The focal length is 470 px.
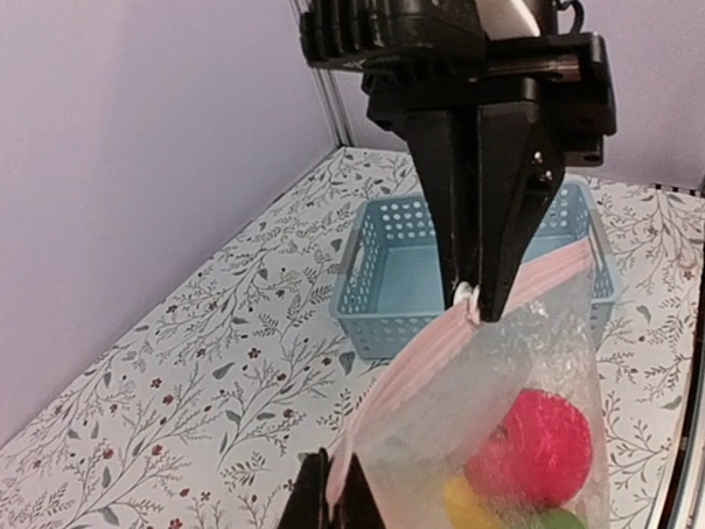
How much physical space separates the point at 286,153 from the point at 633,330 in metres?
0.682

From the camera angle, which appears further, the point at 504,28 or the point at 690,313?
the point at 690,313

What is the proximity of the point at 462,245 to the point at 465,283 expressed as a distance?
1.4cm

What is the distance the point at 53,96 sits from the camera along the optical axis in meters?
0.505

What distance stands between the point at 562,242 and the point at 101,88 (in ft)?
2.176

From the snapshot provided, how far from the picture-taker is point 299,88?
870 millimetres

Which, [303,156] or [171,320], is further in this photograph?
[303,156]

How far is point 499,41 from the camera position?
0.489ft

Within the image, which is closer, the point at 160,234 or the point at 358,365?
the point at 358,365

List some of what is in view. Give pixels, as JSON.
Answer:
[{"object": "zipper", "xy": [399, 386]}]

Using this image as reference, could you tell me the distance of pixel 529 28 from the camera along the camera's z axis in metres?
0.144

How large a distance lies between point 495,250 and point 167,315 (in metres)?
0.616

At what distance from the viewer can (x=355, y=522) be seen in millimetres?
69

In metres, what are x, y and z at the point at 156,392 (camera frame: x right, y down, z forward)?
(-0.251, 0.169, 0.552)

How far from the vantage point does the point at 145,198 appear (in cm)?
66.1

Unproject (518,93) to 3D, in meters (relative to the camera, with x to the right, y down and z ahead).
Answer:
(0.058, -0.058, 0.146)

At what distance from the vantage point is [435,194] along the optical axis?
0.556 feet

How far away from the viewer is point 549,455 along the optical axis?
21.2cm
